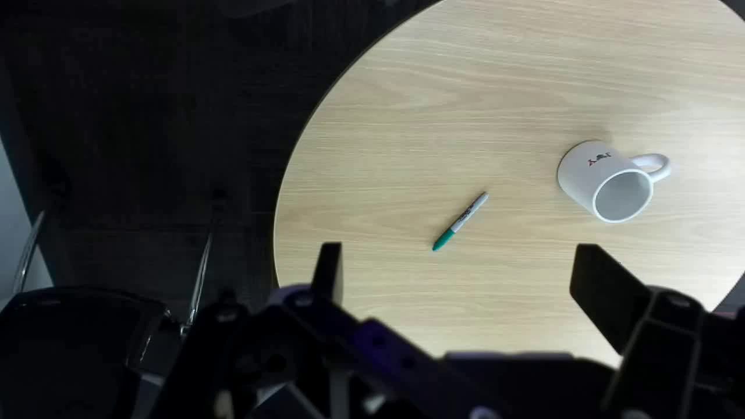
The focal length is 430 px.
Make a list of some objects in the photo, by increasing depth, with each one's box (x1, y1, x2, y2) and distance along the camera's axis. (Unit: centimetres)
1. white mug: [557, 140, 670, 223]; 67.1 cm
2. black chair: [0, 212, 217, 419]; 99.9 cm

